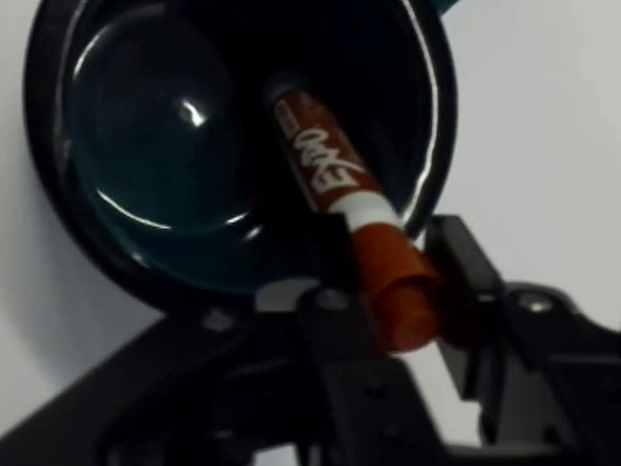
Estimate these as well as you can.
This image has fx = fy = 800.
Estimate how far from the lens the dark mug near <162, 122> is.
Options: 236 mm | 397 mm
236 mm
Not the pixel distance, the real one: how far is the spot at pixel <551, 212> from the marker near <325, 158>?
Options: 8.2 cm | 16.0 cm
16.0 cm
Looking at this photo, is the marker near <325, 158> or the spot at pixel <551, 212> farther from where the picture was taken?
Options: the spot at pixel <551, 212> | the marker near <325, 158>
the spot at pixel <551, 212>
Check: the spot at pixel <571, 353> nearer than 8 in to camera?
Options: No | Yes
Yes
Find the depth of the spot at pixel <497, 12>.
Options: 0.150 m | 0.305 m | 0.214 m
0.305 m
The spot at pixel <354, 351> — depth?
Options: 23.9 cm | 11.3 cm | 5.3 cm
11.3 cm
